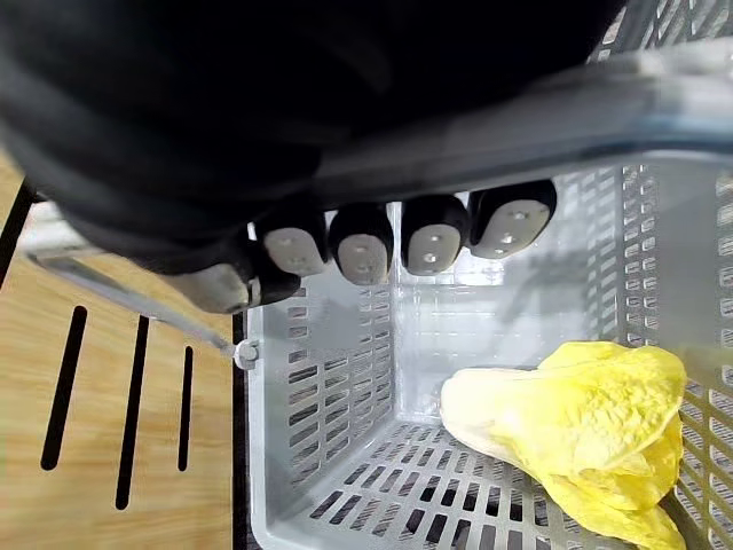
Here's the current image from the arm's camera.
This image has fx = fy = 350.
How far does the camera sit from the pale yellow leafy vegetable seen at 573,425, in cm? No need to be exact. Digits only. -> 22
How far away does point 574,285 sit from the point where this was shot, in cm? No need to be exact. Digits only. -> 32
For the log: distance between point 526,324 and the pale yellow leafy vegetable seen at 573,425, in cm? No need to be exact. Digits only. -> 12
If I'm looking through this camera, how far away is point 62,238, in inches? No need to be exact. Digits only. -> 3
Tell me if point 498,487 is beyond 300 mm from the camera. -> no
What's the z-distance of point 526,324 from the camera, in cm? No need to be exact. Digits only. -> 33
